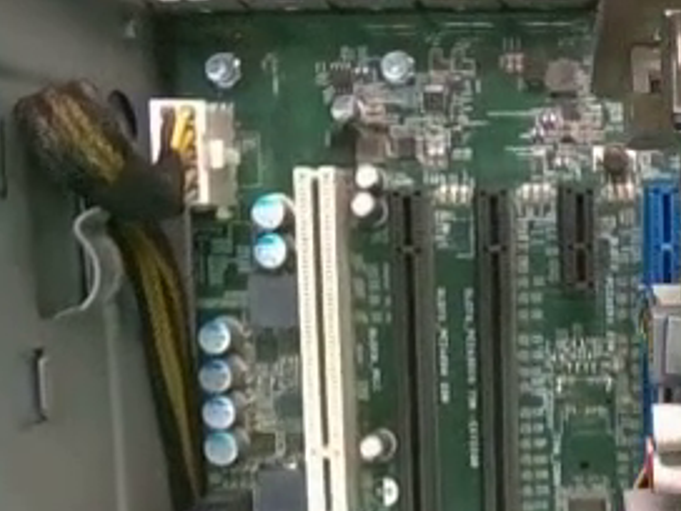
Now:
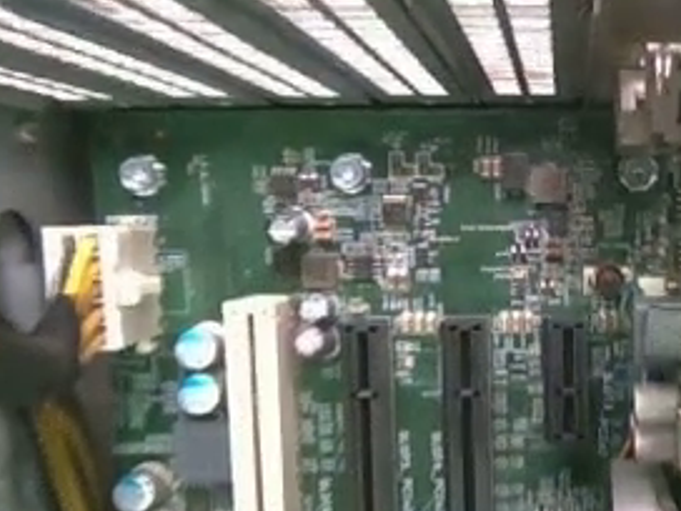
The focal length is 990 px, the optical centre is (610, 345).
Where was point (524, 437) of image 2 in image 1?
[542, 292]
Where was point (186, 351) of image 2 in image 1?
[260, 214]
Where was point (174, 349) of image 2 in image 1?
[249, 214]
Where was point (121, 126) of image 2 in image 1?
[206, 27]
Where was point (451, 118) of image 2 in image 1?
[480, 21]
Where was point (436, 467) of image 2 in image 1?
[468, 318]
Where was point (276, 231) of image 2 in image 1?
[337, 111]
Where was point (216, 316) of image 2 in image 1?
[285, 185]
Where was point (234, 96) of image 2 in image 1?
out of view
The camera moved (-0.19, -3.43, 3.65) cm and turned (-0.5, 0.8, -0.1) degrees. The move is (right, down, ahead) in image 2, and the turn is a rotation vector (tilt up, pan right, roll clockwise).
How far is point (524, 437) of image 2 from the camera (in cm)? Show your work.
Match in image 1: (542, 292)
Lens distortion: small
With the camera's turn undone = (542, 292) rotated by (0.5, -0.8, 0.1) degrees = (528, 283)
Disparity in y = 283 - 437 = -154 px
Pixels from centre = 283 - 345 = -62 px
Depth = (focal length × move down - pixels from centre × move ahead) / disparity = (990 × (-3.43) - (-62) × 3.65) / (-154) = (-3395.7 - (-226.3)) / (-154) = -3169.4 / (-154) = 20.6 cm
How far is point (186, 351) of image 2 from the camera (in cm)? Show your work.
Match in image 1: (260, 214)
Lens distortion: small
With the camera's turn undone = (260, 214) rotated by (0.5, -0.8, 0.1) degrees = (244, 204)
Disparity in y = 204 - 351 = -147 px
Pixels from centre = 204 - 345 = -141 px
Depth = (focal length × move down - pixels from centre × move ahead) / disparity = (990 × (-3.43) - (-141) × 3.65) / (-147) = (-3395.7 - (-514.65)) / (-147) = -2881.05 / (-147) = 19.6 cm
